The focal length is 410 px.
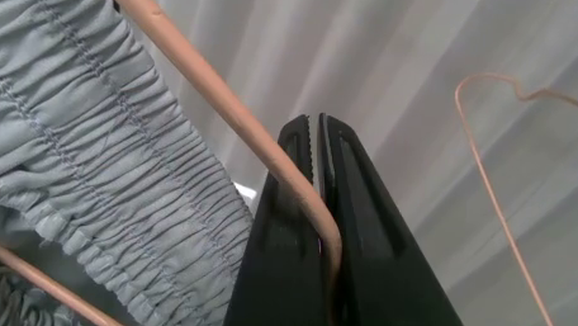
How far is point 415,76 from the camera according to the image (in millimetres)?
961

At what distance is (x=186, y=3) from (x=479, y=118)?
888mm

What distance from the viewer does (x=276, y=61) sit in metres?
1.154

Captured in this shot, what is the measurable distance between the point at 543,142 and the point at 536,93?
120mm

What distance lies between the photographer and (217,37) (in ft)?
3.972

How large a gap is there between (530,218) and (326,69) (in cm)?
60.0

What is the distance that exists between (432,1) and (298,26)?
1.144ft

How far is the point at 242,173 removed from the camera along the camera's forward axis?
4.314ft

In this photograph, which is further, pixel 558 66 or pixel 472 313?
pixel 472 313

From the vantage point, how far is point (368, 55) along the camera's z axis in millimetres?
1003

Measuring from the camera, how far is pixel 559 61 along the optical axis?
0.791 m

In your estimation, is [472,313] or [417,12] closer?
[417,12]

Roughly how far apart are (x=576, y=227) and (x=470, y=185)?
0.750 feet

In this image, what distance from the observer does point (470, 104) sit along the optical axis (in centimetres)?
91.6

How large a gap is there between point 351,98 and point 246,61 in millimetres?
348

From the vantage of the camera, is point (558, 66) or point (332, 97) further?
point (332, 97)

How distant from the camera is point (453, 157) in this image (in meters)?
0.994

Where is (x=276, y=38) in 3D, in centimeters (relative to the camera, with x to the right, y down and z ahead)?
(-3.4, -34.6, 112.1)

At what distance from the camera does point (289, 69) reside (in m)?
1.142

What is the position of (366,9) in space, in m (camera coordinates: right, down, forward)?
(0.184, -0.363, 0.952)

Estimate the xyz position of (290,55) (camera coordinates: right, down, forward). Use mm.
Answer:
(5, -299, 1121)
